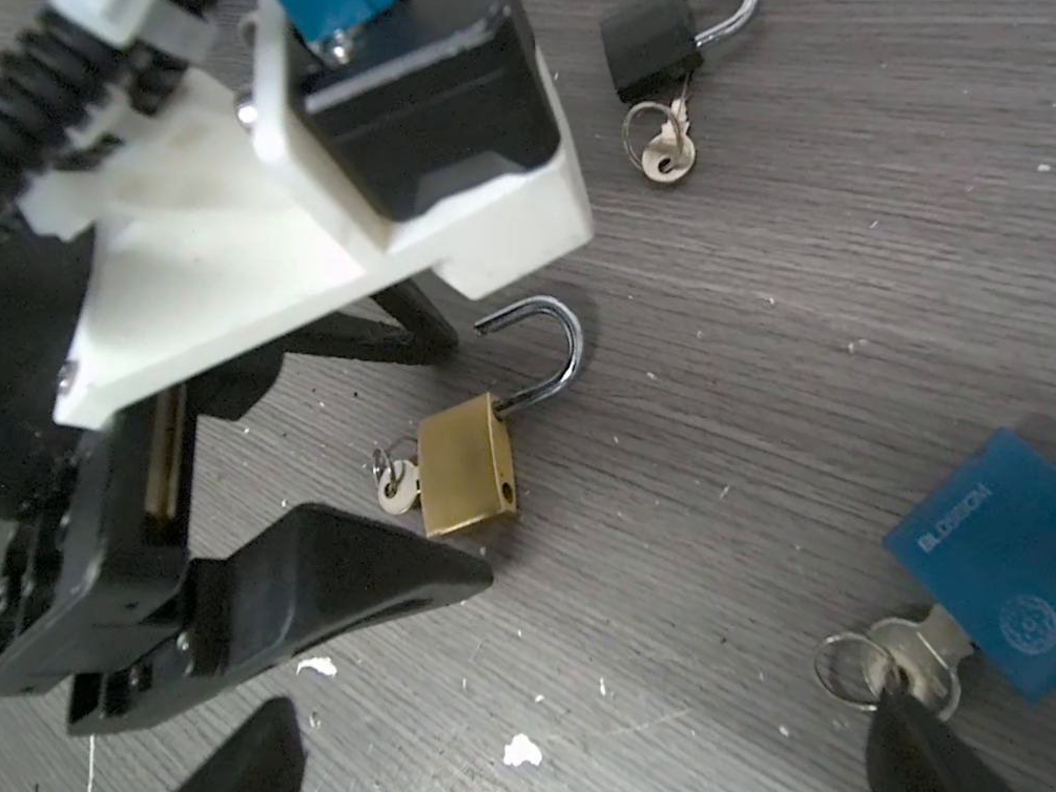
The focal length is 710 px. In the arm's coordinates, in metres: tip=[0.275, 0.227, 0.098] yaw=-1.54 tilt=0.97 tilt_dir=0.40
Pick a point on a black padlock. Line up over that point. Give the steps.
Black padlock: pixel (653, 41)
Where the gripper would land: (753, 696)
Offset right in the image ≈ -0.010 m
Offset up in the image ≈ 0.173 m
Image right, in the arm's axes = (cos(yaw), sin(yaw)) = (cos(-1.54), sin(-1.54)) = (0.031, -1.000)
Image up, in the arm's axes = (-sin(yaw), cos(yaw)) = (1.000, 0.031)
Move = offset right × image right + offset up × image up = -0.010 × (0.031, -1.000) + 0.173 × (1.000, 0.031) = (0.173, 0.015) m
New position = tip + move = (0.275, 0.227) + (0.173, 0.015) = (0.448, 0.242) m
Length of the move = √(0.173² + 0.015²) = 0.174 m
Lined up to begin with (within 0.02 m)? 0.174 ≥ 0.02, so no
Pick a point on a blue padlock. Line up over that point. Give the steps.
Blue padlock: pixel (1031, 564)
Where the gripper would land: (753, 696)
Offset right in the image ≈ 0.061 m
Offset up in the image ≈ 0.023 m
Image right, in the arm's axes = (cos(yaw), sin(yaw)) = (cos(-1.54), sin(-1.54)) = (0.031, -1.000)
Image up, in the arm's axes = (-sin(yaw), cos(yaw)) = (1.000, 0.031)
Move = offset right × image right + offset up × image up = 0.061 × (0.031, -1.000) + 0.023 × (1.000, 0.031) = (0.025, -0.060) m
New position = tip + move = (0.275, 0.227) + (0.025, -0.060) = (0.300, 0.167) m
Length of the move = √(0.025² + (-0.060)²) = 0.065 m
Lined up to begin with (within 0.02 m)? 0.065 ≥ 0.02, so no
